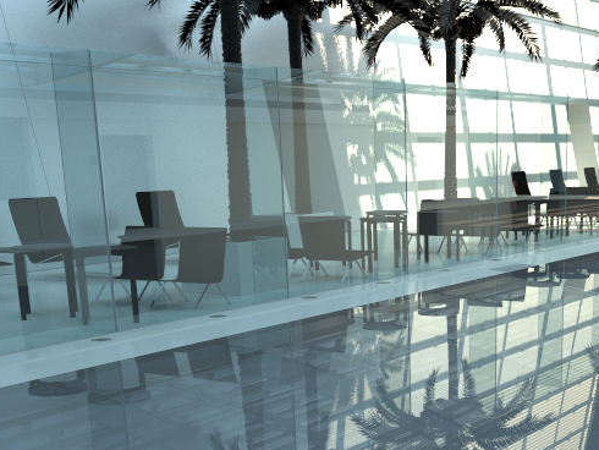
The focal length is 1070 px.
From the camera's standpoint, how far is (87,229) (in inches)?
422

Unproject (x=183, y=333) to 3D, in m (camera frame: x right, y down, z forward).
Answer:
(-1.17, 1.08, 10.94)

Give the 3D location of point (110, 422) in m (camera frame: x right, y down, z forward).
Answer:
(-1.28, 1.32, 7.25)

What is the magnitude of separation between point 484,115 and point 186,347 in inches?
340

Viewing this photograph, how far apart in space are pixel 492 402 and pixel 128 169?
5.16m

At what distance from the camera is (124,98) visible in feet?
36.6

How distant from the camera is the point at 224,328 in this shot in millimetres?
11220

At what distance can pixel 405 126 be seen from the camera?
1542 cm

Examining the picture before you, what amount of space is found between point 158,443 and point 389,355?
10.6ft

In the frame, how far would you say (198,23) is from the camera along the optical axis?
73.4 ft

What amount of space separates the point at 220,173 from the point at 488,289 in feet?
12.8

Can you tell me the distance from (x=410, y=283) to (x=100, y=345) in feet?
18.2

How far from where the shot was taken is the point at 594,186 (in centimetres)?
2112

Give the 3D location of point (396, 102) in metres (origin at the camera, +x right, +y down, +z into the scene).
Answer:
(1.34, -1.62, 15.21)

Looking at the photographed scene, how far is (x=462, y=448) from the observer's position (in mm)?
6199

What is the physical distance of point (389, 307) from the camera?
12477 mm

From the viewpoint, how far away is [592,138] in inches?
824

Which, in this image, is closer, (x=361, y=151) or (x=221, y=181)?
(x=221, y=181)

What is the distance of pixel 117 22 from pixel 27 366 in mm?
12176

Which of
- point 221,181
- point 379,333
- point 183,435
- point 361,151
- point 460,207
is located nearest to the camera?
point 183,435

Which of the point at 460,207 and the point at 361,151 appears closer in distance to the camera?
the point at 361,151

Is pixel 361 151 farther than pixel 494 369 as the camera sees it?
Yes

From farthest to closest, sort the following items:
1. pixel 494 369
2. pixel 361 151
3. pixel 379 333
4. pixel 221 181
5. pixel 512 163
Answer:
pixel 512 163, pixel 361 151, pixel 221 181, pixel 379 333, pixel 494 369
